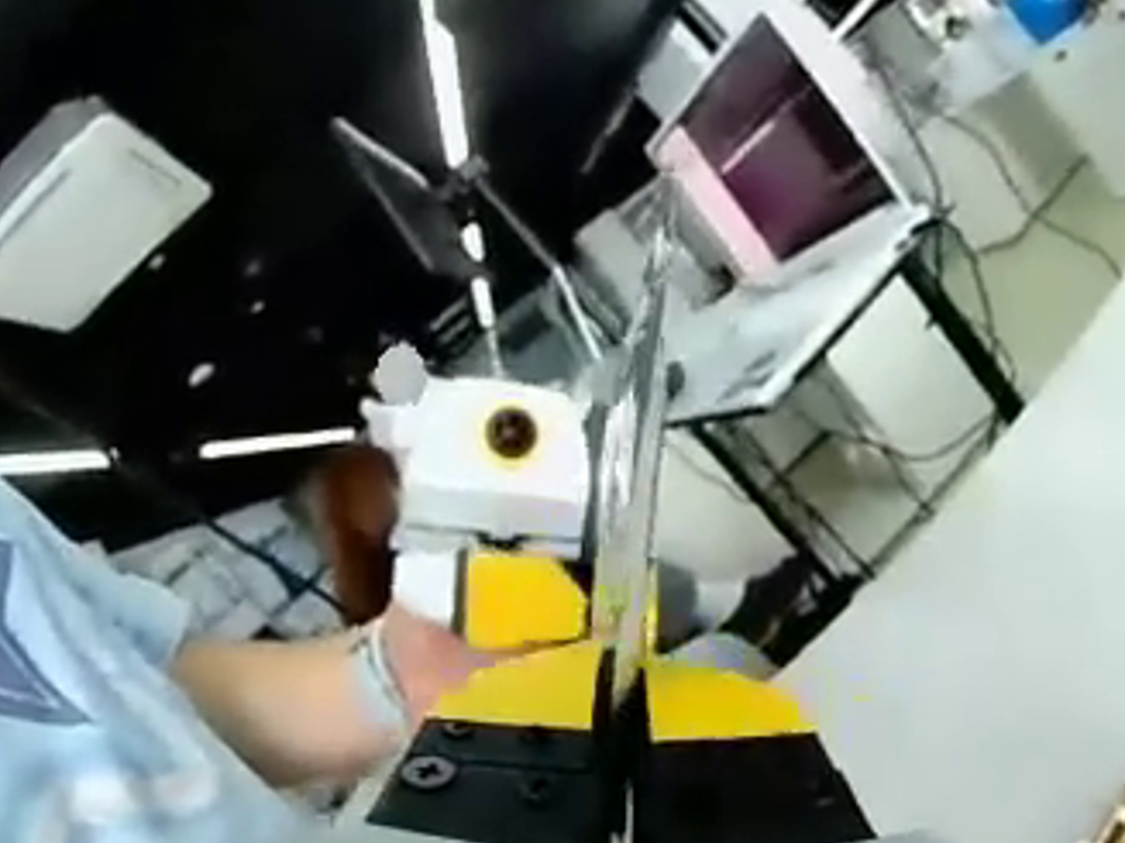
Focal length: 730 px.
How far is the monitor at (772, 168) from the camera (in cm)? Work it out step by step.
True span ~ 21.4 cm
Endpoints: (704, 79), (825, 238)
Span in the image = sqrt((825 - 704)**2 + (238 - 79)**2) = 200 px
Depth = focal length * true span / span in the image = 730 * 21.4 / 200 = 78.1 cm
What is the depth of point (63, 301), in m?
2.151
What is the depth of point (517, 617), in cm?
17.0
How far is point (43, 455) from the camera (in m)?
2.882
